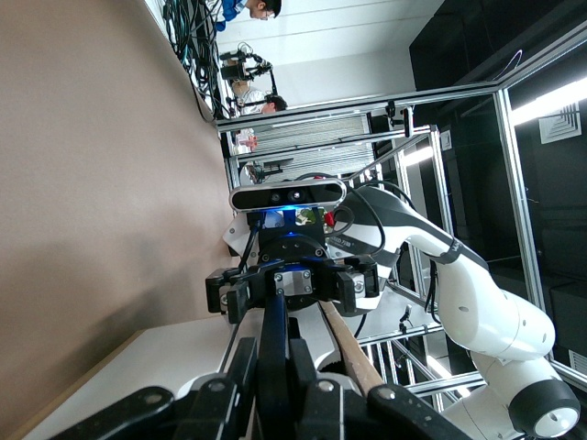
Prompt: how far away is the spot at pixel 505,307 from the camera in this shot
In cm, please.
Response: Approximately 52.3 centimetres.

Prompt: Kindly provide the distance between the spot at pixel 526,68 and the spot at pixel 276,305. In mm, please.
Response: Somewhere around 1504 millimetres.

